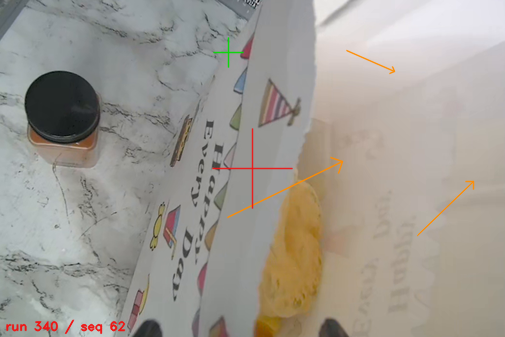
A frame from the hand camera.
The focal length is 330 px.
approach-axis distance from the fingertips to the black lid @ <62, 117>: 13.0 centimeters
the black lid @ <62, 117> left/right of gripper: left
